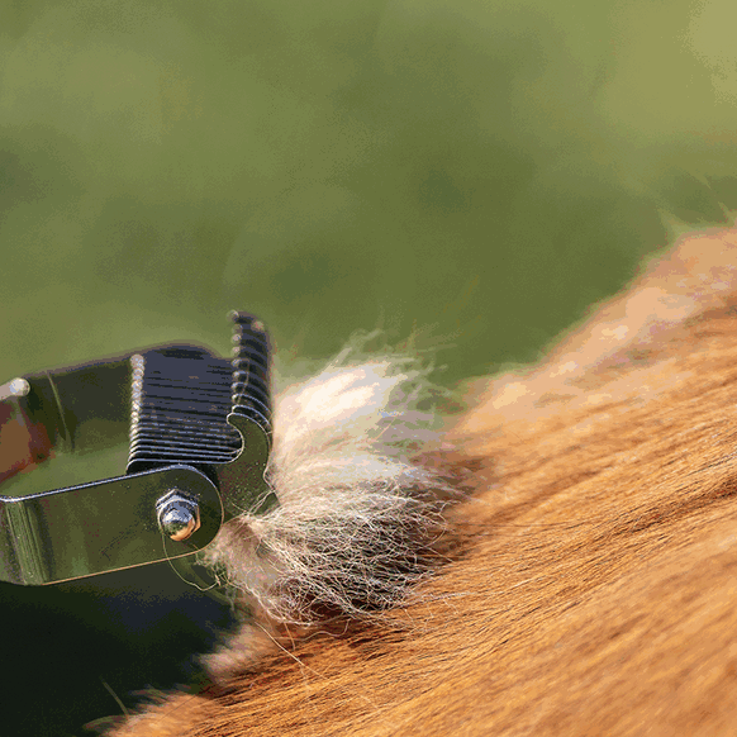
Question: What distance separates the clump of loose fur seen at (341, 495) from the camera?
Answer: 0.44 m

